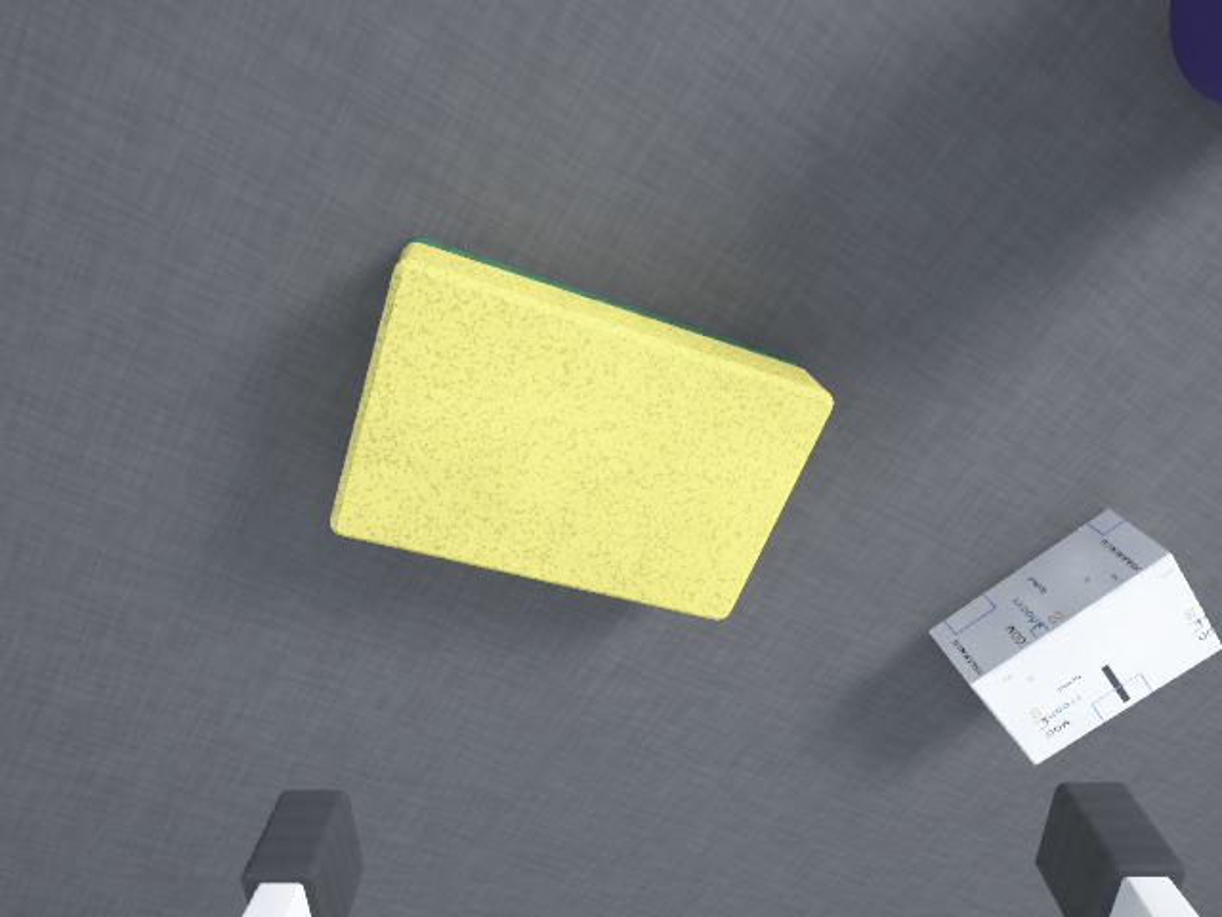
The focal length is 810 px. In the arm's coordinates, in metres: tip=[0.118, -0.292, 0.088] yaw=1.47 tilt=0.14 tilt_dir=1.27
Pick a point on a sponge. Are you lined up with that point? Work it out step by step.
Sponge: at (569, 436)
Where the gripper would land: (606, 490)
Gap right in the picture ≈ -0.010 m
Gap up in the picture ≈ 0.016 m
Picture right, in the arm's axes = (cos(yaw), sin(yaw)) = (cos(1.47), sin(1.47)) = (0.101, 0.995)
Picture up, in the arm's axes = (-sin(yaw), cos(yaw)) = (-0.995, 0.101)
Move = gap right × picture right + gap up × picture up = -0.010 × (0.101, 0.995) + 0.016 × (-0.995, 0.101) = (-0.017, -0.008) m
Goal = tip + move = (0.118, -0.292) + (-0.017, -0.008) = (0.101, -0.300) m
Length of the move = √((-0.017)² + (-0.008)²) = 0.019 m
Lined up (within 0.02 m)? 0.019 < 0.02, so yes
